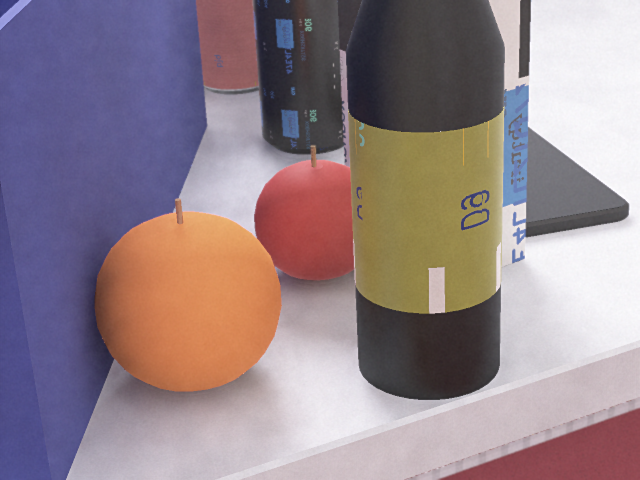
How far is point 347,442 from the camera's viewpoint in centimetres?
47.6

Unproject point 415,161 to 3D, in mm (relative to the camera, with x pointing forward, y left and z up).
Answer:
(453, -35, 29)

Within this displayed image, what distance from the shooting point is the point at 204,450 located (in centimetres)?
47.3

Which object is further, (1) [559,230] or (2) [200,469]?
(1) [559,230]

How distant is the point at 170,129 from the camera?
68.0 cm

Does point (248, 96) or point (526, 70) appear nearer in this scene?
point (526, 70)

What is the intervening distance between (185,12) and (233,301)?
0.306 meters

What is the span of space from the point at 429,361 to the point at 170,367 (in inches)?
4.03

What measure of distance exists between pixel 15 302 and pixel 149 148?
0.730 ft

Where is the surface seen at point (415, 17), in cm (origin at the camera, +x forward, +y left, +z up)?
(43.7, -3.4, 7.9)

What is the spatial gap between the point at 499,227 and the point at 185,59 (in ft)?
1.006

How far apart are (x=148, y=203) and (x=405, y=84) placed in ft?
0.703

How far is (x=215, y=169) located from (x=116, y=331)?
26.6 centimetres

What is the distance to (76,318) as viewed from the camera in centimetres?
47.9

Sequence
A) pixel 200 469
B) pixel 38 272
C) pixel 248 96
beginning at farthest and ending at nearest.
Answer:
1. pixel 248 96
2. pixel 200 469
3. pixel 38 272

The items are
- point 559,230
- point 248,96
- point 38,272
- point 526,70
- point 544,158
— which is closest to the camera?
point 38,272

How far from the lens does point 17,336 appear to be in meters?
0.417

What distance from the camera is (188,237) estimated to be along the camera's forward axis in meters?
0.485

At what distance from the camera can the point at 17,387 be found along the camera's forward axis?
0.426 metres

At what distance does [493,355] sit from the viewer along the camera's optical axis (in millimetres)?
504

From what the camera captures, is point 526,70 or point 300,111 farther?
point 300,111

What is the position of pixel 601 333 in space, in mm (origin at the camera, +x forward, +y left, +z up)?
(539, -123, -41)

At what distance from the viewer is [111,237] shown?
1.767ft
